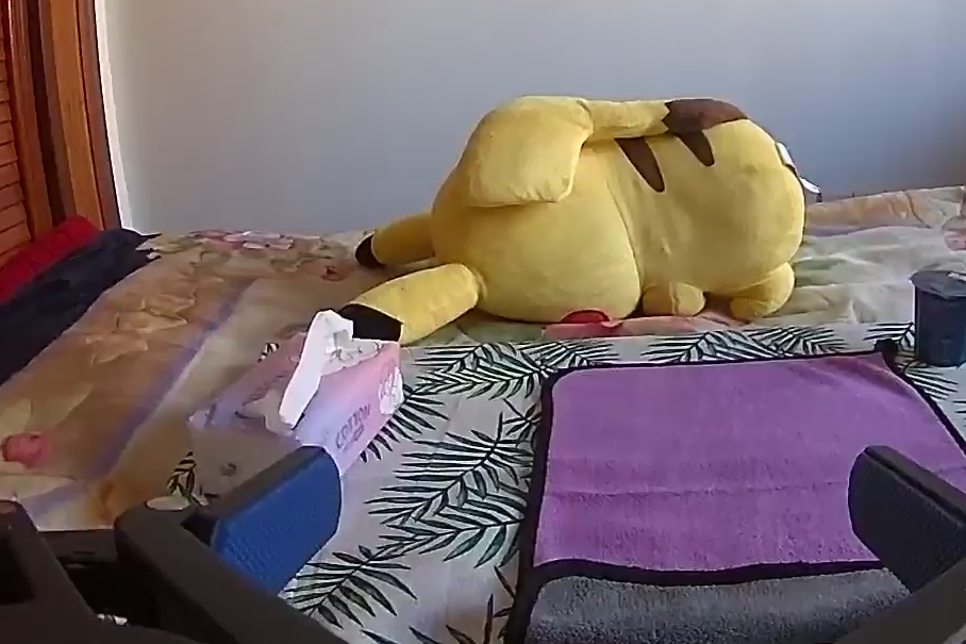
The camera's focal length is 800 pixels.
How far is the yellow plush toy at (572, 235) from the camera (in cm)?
79.6
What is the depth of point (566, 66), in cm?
173.2
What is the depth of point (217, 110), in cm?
172.3
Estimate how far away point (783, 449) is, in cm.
49.2
